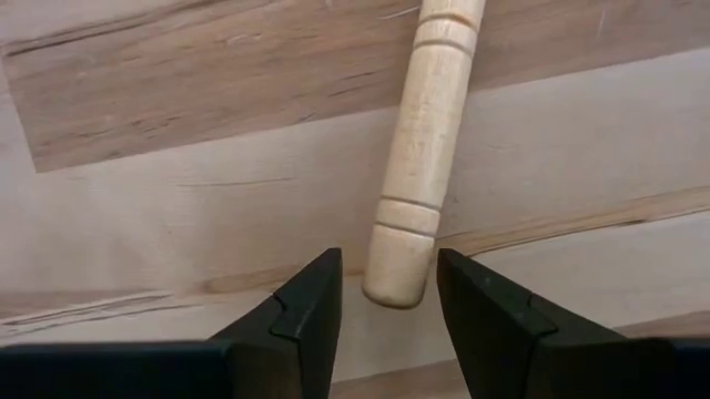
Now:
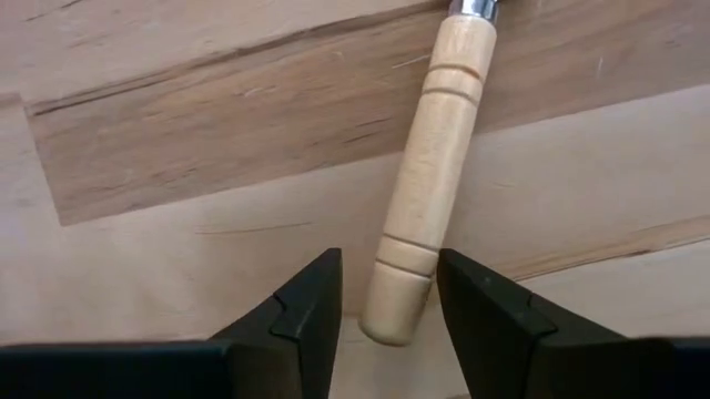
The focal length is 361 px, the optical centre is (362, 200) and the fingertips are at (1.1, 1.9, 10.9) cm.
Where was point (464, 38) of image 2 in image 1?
out of view
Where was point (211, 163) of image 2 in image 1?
[192, 112]
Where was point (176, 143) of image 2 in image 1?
[157, 90]
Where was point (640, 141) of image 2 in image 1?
[641, 105]
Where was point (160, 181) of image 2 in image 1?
[139, 129]
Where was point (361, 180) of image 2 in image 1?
[349, 134]
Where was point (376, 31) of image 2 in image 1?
out of view
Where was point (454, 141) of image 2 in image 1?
[451, 98]
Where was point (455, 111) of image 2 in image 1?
[451, 65]
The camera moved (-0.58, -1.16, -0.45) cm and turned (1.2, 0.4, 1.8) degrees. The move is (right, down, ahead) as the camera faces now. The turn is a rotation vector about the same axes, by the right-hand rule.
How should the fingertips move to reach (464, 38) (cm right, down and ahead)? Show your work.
In image 1: out of view, so can't triangulate
Estimated depth: about 10.1 cm
Right of the camera = (x - centre x) * depth / focal length = (464 - 362) * 10.1 / 361 = 2.9 cm
Down from the camera = (y - centre y) * depth / focal length = (38 - 200) * 10.1 / 361 = -4.5 cm
Offset = (right, down, depth) - fingertips = (2.9, -4.5, 10.1) - (1.1, 1.9, 10.9) = (1.8, -6.4, -0.8) cm
Between the fingers? no
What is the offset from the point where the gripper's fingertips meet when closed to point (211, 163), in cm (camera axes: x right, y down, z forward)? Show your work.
In image 1: (192, 112)
Lens distortion: small
Corrected for the turn = (192, 112) rotated by (-1.2, -0.4, -1.8) degrees = (187, 125)
Disparity in y = 125 - 163 = -38 px
Pixels from centre = 125 - 200 = -75 px
Depth = (focal length * move down - pixels from centre * move ahead) / disparity = (361 * (-1.16) - (-75) * (-0.45)) / (-38) = (-418.76 - 33.75) / (-38) = -452.51 / (-38) = 11.9 cm
Right of the camera = (x - centre x) * depth / focal length = (211 - 362) * 11.9 / 361 = -5.0 cm
Down from the camera = (y - centre y) * depth / focal length = (163 - 200) * 11.9 / 361 = -1.2 cm
Offset = (right, down, depth) - fingertips = (-5.0, -1.2, 11.9) - (1.1, 1.9, 10.9) = (-6.1, -3.1, 1.0) cm
Between the fingers? no
